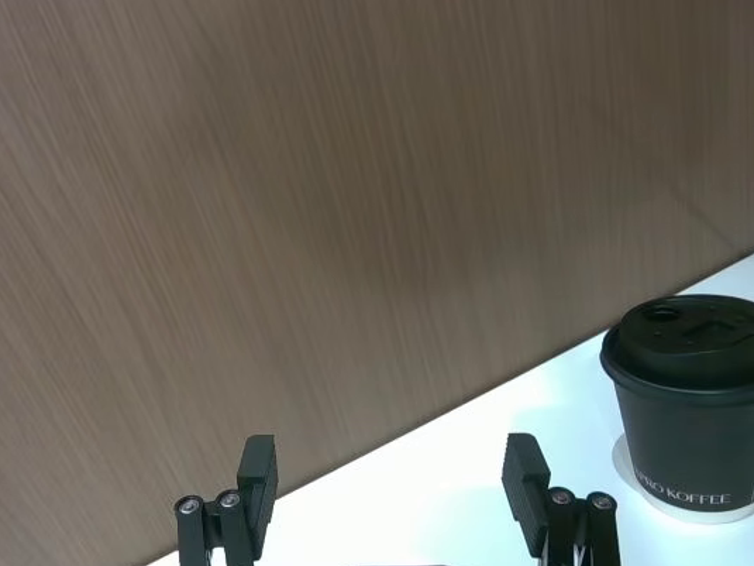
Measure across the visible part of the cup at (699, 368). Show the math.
Actual span ≈ 11.3 cm
Edges: (656, 497), (724, 296)
Span in pixels = √((724 − 656)² + (497 − 296)²) = 212 px
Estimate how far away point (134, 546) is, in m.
0.382
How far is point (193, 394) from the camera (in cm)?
36.6
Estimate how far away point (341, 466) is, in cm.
43.4
